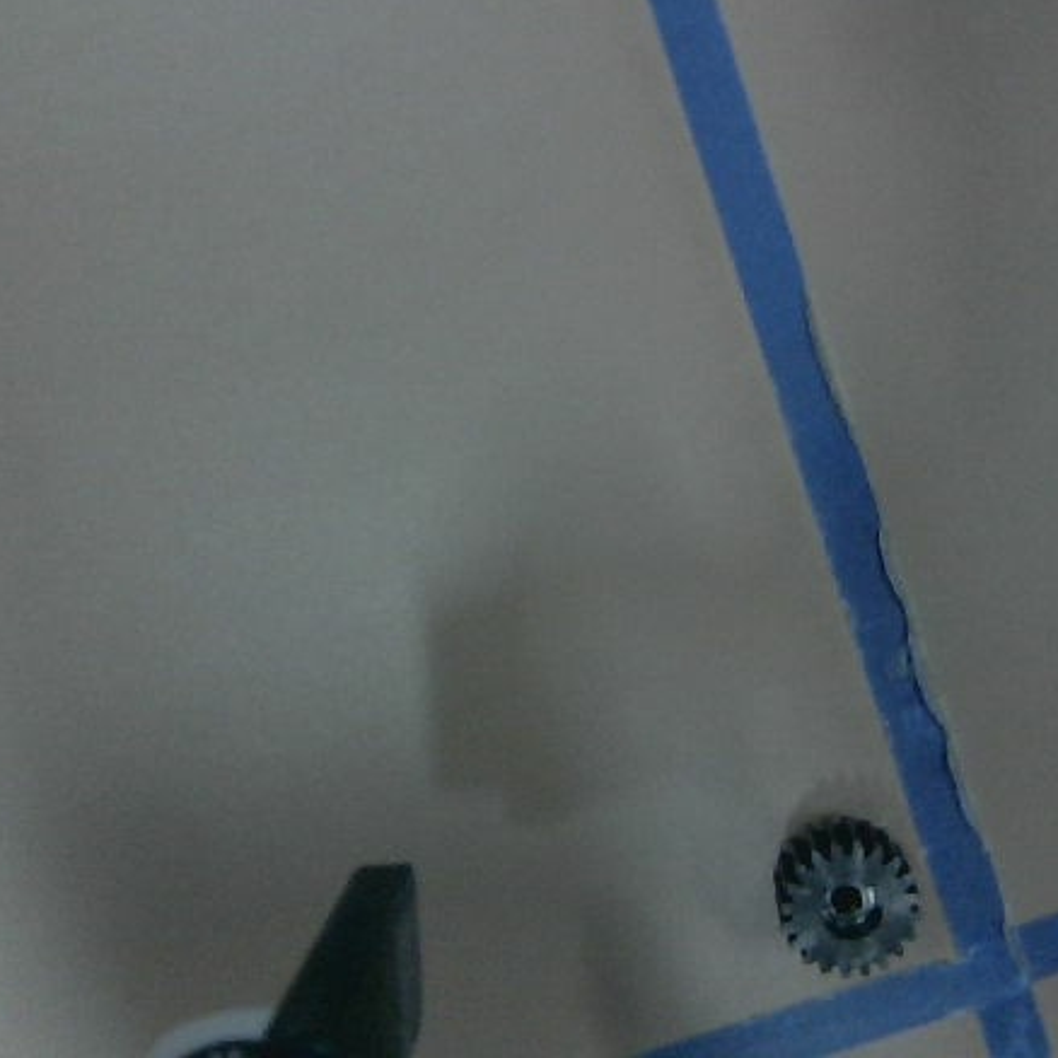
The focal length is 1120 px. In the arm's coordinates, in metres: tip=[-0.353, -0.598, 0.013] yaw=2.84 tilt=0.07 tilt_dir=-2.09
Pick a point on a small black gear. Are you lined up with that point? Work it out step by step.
Small black gear: pixel (846, 894)
Where the gripper would land: (739, 832)
Error right in the picture: about 0.017 m
Error up in the picture: about -0.010 m
Picture right, in the arm's axes = (cos(yaw), sin(yaw)) = (cos(2.84), sin(2.84)) = (-0.955, 0.297)
Picture up, in the arm's axes = (-sin(yaw), cos(yaw)) = (-0.297, -0.955)
Move = error right * picture right + error up * picture up = 0.017 * (-0.955, 0.297) + (-0.010) * (-0.297, -0.955) = (-0.013, 0.015) m
Goal = tip + move = (-0.353, -0.598) + (-0.013, 0.015) = (-0.366, -0.583) m
Length of the move = sqrt((-0.013)^2 + 0.015^2) = 0.01985 m
Lined up (within 0.02 m)? 0.01985 < 0.02, so yes
